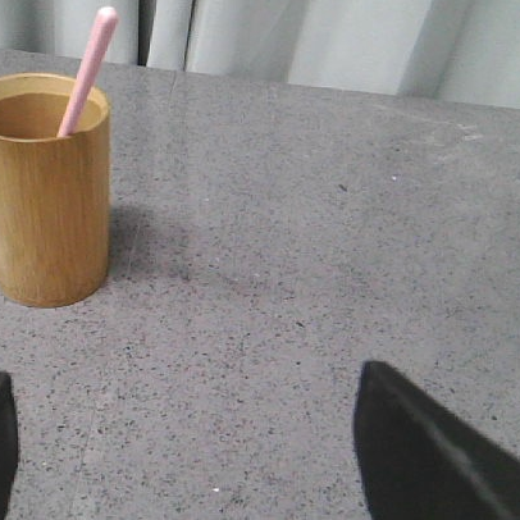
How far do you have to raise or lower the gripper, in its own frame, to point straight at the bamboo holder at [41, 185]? Down 22 millimeters.
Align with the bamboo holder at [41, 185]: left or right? Left.
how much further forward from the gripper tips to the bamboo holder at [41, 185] 236 millimeters.
